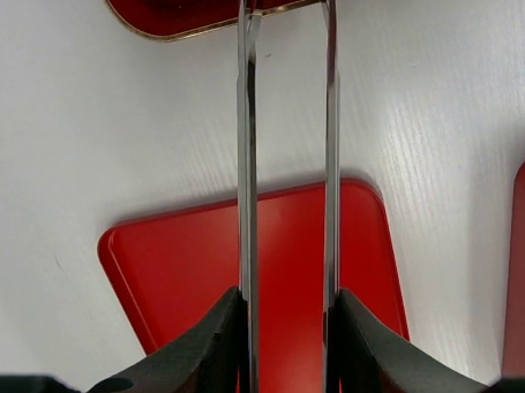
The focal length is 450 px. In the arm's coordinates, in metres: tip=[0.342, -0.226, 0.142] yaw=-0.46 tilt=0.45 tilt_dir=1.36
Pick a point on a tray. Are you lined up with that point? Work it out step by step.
Tray: pixel (159, 10)
Going straight down, the gripper lands at: (315, 187)
Gap right in the picture ~ -0.079 m
Gap up in the picture ~ 0.090 m
Picture right, in the arm's axes = (cos(yaw), sin(yaw)) = (cos(-0.46), sin(-0.46)) = (0.896, -0.444)
Picture up, in the arm's axes = (-sin(yaw), cos(yaw)) = (0.444, 0.896)
Move = gap right * picture right + gap up * picture up = -0.079 * (0.896, -0.444) + 0.090 * (0.444, 0.896) = (-0.031, 0.116) m
Target = tip + move = (0.342, -0.226) + (-0.031, 0.116) = (0.311, -0.110) m
Length of the move = sqrt((-0.031)**2 + 0.116**2) = 0.120 m
Lined up (within 0.02 m)? 0.120 >= 0.02, so no
